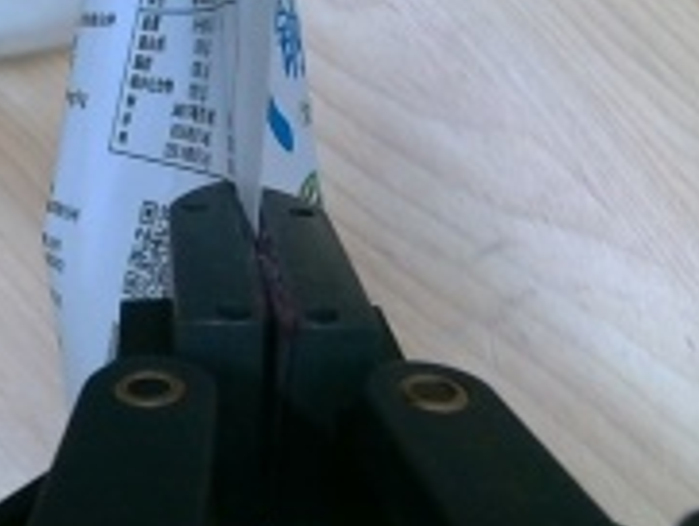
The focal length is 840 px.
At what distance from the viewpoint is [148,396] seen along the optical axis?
72mm

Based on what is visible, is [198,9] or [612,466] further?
[612,466]

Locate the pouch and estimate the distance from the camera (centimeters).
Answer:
(167, 13), 12.8 centimeters

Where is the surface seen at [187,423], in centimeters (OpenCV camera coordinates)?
(-1.3, 1.3, 6.7)

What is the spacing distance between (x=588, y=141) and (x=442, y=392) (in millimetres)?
205

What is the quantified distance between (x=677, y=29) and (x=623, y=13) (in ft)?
0.054

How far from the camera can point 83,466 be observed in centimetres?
6.1

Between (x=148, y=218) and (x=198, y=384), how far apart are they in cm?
5.9

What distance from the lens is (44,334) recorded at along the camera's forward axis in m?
0.238

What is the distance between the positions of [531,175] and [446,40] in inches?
1.88

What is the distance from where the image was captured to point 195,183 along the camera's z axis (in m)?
0.124

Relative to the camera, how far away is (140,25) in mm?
131

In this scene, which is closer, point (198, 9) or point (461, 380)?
point (461, 380)

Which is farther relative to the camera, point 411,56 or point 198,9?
point 411,56

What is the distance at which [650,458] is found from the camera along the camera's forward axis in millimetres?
264

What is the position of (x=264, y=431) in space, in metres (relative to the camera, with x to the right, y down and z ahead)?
(-0.009, 0.017, 0.084)

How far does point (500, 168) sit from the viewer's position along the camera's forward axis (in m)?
0.263

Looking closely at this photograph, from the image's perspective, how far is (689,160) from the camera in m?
0.272
